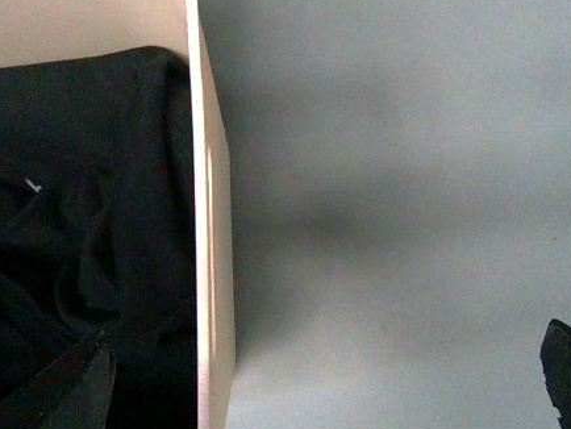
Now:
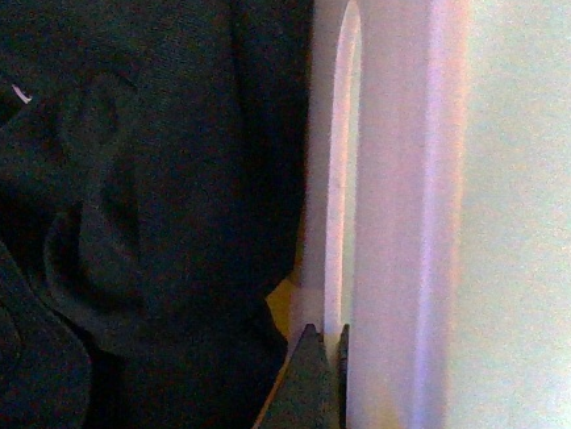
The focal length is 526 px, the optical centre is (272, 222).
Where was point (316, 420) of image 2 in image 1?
on the gripper
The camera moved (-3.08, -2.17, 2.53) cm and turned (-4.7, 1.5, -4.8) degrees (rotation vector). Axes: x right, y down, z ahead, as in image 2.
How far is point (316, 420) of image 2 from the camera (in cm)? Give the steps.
Match in image 1: it moves with the camera, so can't triangulate
Depth by eye ≈ 7.1 cm
